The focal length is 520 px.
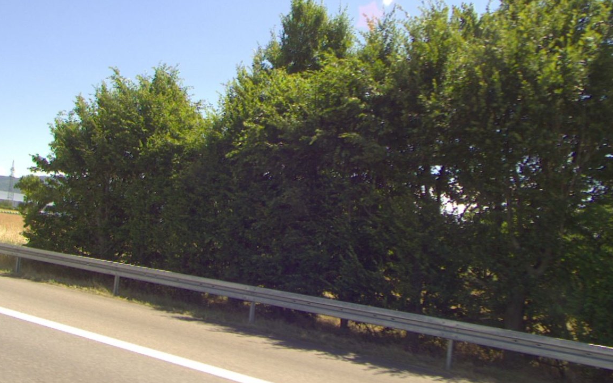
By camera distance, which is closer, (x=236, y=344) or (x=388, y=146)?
(x=236, y=344)

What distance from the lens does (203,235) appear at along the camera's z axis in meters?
13.3

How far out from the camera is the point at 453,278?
10940 millimetres

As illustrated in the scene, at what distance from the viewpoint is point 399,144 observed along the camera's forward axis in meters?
11.5

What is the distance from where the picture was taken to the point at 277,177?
13.4m

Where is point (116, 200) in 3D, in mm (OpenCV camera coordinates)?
(-5897, 242, 15879)

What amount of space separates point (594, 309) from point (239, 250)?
761 cm

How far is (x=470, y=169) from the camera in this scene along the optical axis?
12324 millimetres

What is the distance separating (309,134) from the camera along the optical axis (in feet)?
39.9

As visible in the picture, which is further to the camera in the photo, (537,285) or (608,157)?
(608,157)

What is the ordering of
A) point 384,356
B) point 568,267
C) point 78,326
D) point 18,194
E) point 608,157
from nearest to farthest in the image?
point 78,326 < point 384,356 < point 568,267 < point 608,157 < point 18,194

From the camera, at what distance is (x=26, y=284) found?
12066mm

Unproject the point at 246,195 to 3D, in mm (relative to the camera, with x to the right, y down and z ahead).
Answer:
(-1492, 96, 12970)

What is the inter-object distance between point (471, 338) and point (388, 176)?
4068 millimetres

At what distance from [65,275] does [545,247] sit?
13452 millimetres

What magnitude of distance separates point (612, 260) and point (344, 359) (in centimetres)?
518

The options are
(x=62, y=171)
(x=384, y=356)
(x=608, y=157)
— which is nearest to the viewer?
(x=384, y=356)

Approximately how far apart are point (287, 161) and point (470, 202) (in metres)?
4.69

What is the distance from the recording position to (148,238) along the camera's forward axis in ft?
48.8

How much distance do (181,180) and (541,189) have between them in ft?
29.1

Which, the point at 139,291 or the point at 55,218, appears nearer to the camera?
the point at 139,291

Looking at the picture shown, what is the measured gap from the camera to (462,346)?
1064 centimetres

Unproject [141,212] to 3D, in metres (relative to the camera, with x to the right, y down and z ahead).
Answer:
(-4.84, 0.57, 14.99)
